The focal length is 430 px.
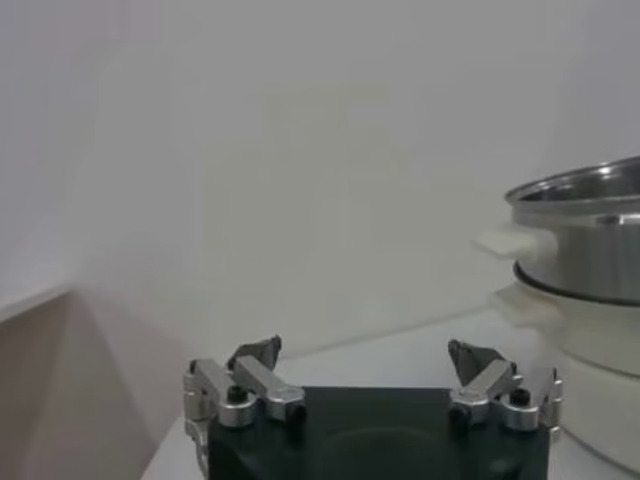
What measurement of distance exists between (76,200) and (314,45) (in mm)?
439

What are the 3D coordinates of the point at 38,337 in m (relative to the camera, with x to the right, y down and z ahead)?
(-0.465, 0.161, 0.738)

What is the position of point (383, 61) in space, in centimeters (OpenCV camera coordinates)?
(9.8, -26.9, 64.4)

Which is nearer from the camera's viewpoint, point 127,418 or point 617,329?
point 617,329

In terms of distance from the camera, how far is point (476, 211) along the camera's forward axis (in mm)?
681

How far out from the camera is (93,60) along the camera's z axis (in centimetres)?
65.2

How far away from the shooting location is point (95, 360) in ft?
2.438

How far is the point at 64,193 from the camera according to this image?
2.262ft

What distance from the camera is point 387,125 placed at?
2.166ft

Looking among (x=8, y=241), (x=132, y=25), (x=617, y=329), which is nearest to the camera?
(x=617, y=329)

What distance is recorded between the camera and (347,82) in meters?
0.650

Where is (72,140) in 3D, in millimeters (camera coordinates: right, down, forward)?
(-374, -151, 674)

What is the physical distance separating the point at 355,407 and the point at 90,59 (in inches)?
27.15

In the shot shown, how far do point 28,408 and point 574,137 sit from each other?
3.347 feet

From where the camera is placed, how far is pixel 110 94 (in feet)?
2.166

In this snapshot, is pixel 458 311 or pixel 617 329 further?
pixel 458 311

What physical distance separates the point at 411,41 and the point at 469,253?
0.345 m

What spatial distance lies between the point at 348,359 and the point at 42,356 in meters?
0.517

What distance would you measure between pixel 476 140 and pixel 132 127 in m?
0.531

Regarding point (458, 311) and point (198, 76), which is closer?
point (198, 76)

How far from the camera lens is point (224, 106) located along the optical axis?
0.660 metres

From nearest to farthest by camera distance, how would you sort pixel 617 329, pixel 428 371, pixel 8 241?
1. pixel 617 329
2. pixel 428 371
3. pixel 8 241

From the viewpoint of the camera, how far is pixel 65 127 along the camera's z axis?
2.201 feet
